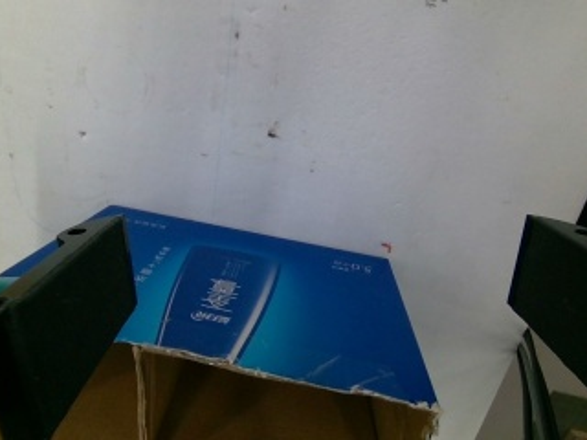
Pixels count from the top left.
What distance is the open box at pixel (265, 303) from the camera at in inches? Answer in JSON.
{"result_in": 9.8}

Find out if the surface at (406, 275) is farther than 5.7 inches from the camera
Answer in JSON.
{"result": true}

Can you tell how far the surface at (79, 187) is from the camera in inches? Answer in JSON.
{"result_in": 13.4}

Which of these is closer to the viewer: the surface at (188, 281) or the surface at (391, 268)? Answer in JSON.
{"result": "surface at (188, 281)"}

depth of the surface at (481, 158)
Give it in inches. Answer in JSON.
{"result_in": 12.4}

